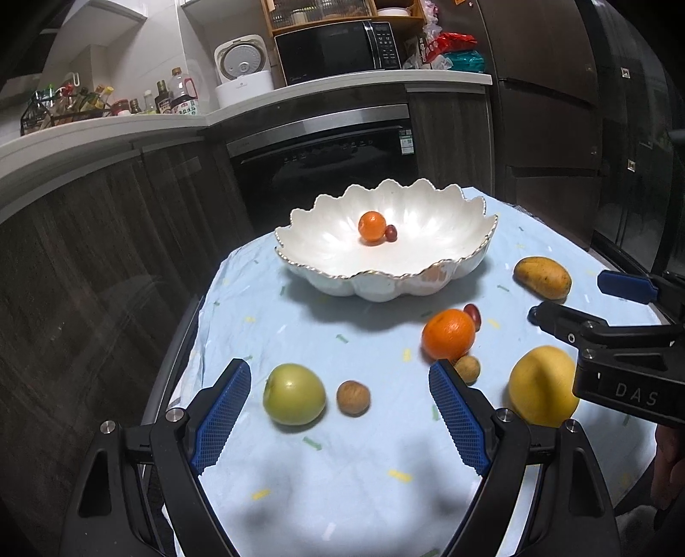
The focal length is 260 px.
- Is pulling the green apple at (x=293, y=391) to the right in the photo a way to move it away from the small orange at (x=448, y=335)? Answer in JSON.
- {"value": "no"}
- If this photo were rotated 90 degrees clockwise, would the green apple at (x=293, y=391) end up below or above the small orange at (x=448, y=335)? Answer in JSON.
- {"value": "above"}
